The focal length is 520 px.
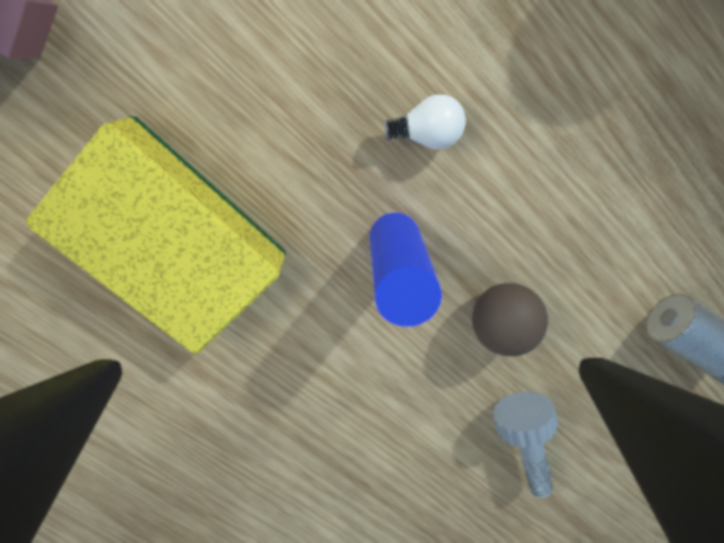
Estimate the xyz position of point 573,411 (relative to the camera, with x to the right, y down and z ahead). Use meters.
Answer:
(0.145, 0.095, 0.357)

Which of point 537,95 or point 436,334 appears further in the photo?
point 436,334

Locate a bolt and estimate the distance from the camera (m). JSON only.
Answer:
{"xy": [528, 429], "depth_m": 0.317}

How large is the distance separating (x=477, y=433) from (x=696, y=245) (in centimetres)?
18.2

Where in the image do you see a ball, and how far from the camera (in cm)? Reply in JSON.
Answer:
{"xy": [510, 319], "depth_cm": 28.3}

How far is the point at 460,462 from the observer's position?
372mm

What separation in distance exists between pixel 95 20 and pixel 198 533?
1.148 ft

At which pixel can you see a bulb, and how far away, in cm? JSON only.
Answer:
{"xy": [430, 122], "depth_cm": 25.6}

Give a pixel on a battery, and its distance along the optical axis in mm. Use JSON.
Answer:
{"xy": [706, 341], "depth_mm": 298}

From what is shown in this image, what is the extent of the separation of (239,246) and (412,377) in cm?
14.8

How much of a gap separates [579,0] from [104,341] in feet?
1.087

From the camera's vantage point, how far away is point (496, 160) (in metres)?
0.289

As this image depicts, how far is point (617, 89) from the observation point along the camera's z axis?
10.85 inches

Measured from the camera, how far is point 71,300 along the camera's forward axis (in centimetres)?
31.8

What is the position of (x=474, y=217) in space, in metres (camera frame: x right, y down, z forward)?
(0.065, -0.031, 0.302)

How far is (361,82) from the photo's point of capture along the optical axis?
272 mm

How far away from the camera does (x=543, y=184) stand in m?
0.295

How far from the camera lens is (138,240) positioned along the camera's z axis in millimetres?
267

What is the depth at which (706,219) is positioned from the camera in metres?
0.305

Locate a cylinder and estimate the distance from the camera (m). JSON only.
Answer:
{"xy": [403, 272], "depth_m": 0.225}

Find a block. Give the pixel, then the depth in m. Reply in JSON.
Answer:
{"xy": [6, 24], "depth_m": 0.234}
